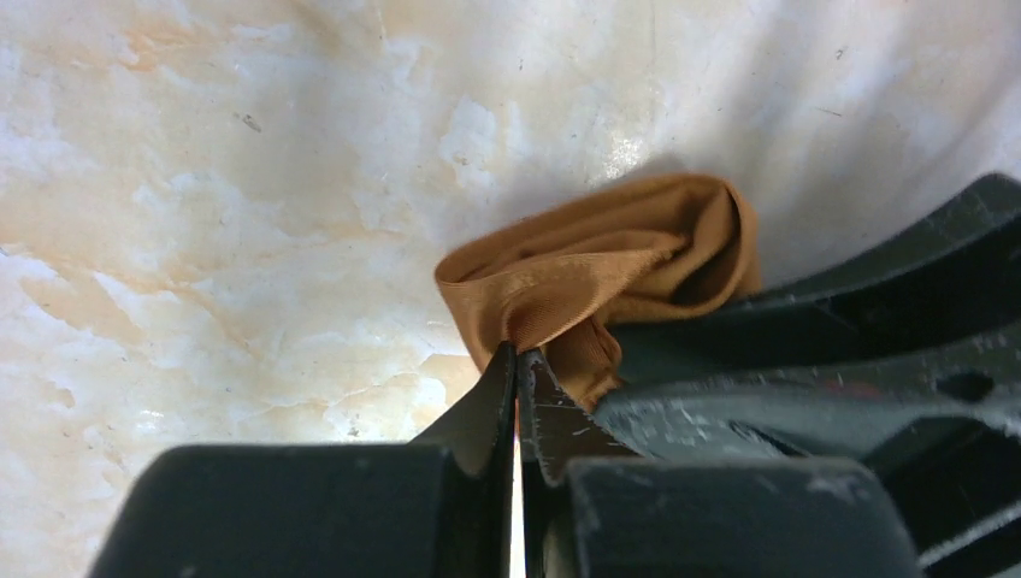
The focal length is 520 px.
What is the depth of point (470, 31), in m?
0.13
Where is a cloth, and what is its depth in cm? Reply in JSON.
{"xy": [639, 253], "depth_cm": 14.1}
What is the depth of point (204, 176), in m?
0.13
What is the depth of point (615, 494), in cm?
3.2
